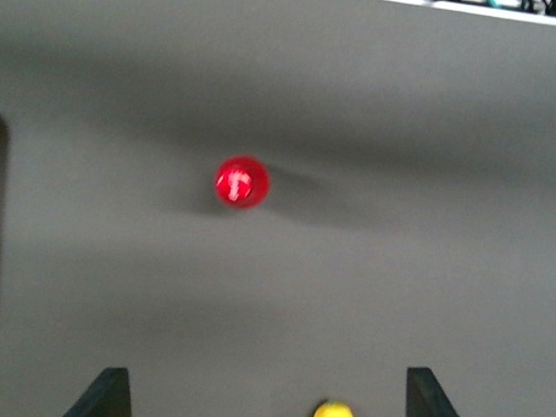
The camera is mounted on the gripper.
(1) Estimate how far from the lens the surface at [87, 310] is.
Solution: 22.1 inches.
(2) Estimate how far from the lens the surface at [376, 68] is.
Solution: 21.6 inches.
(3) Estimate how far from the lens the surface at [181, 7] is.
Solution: 21.3 inches.
